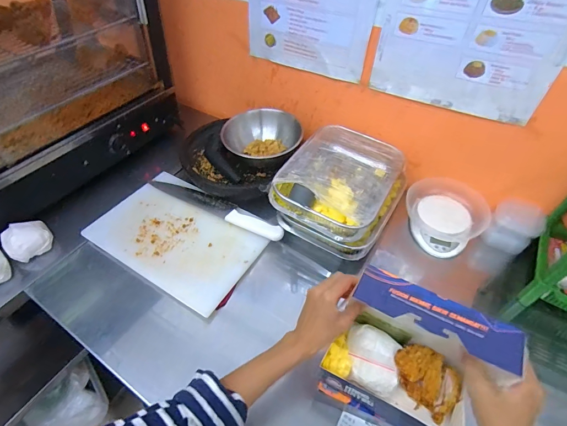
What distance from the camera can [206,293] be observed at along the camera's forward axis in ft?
1.980

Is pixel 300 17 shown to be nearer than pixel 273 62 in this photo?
Yes

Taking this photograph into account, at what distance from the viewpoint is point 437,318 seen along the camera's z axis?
0.387m

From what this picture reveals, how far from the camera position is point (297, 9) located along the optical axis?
0.684m

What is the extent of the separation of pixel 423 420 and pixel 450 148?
1.833 ft

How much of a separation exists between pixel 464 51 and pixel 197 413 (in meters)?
0.687

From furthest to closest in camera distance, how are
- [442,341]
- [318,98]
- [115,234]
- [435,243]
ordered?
[318,98], [435,243], [115,234], [442,341]

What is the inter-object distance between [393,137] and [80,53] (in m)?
0.855

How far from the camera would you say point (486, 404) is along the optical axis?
0.385 metres

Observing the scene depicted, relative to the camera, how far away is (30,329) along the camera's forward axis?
1.004m

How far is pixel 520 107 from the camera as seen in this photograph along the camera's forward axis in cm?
61.0

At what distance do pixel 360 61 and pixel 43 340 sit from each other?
4.096 feet

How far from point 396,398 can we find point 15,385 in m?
1.155

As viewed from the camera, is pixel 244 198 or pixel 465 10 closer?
pixel 465 10

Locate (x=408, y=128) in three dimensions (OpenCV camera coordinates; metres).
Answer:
(0.288, -0.198, 0.792)

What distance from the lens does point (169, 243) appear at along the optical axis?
0.667 m

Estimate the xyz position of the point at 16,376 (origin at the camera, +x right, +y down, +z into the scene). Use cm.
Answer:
(-84.7, 51.5, 97.1)

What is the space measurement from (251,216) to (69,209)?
430mm

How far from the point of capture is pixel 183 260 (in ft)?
2.115

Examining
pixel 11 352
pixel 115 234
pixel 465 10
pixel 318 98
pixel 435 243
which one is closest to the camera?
pixel 465 10

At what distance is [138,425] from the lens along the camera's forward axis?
305 mm

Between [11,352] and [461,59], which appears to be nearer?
[461,59]

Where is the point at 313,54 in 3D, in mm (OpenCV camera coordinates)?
(63, -349, 730)
